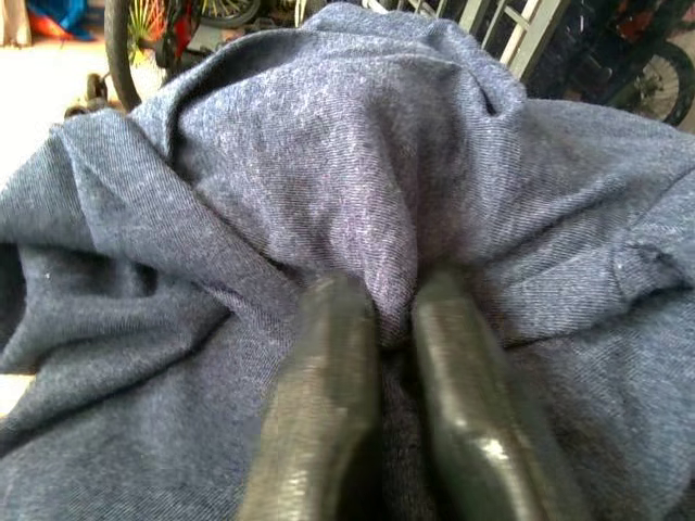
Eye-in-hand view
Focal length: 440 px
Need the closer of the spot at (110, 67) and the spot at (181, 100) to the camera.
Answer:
the spot at (181, 100)
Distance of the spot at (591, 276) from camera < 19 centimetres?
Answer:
yes
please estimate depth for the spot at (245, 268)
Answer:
9.5 centimetres
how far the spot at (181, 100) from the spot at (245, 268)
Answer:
5.4 centimetres
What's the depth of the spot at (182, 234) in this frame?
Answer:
9.5 centimetres
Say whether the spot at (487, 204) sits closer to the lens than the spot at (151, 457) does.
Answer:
no
